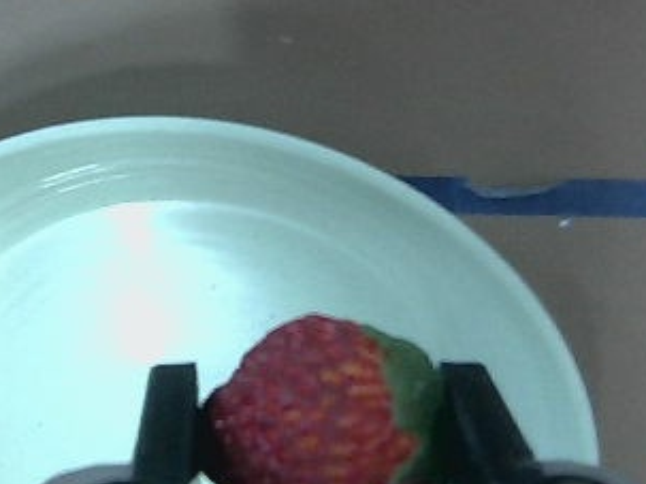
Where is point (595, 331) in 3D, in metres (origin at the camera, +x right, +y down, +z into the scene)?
(0.066, 0.022, 0.252)

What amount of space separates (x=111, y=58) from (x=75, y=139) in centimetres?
2.5

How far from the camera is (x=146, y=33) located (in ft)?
0.71

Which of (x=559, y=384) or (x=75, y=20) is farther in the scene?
(x=559, y=384)

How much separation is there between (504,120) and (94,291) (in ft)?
0.34

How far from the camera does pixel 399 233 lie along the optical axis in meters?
0.22

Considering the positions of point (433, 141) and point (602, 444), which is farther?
point (602, 444)

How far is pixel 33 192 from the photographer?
218mm

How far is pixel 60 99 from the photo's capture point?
0.733ft

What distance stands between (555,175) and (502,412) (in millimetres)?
105

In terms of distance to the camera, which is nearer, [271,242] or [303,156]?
[303,156]

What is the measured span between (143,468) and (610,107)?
145mm

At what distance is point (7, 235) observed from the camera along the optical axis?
226 mm

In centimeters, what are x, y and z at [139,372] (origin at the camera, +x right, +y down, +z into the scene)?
(-4.6, 3.3, 25.1)

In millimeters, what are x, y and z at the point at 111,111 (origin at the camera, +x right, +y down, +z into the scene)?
(-48, -30, 225)

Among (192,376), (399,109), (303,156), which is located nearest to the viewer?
(192,376)

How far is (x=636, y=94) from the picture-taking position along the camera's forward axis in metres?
0.22

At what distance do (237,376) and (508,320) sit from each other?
9.5 centimetres

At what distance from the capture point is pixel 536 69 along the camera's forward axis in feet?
0.72

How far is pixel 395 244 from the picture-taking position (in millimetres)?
224

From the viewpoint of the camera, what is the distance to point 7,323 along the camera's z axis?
242mm

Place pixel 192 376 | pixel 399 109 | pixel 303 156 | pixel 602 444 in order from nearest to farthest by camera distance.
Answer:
pixel 192 376
pixel 303 156
pixel 399 109
pixel 602 444

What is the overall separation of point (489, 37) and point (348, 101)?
1.32 inches
